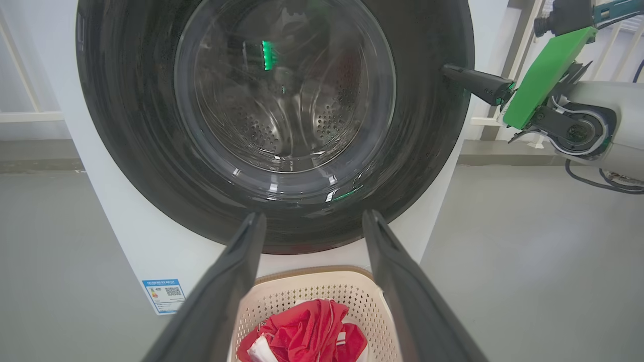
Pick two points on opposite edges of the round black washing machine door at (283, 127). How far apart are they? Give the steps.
Actual size: about 49.6 cm
Opposite edges: (95, 127), (461, 127)
Size in pixels = 461 - 95 = 366 px
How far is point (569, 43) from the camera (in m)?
0.186
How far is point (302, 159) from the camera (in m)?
0.437
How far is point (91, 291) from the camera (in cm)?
60.9
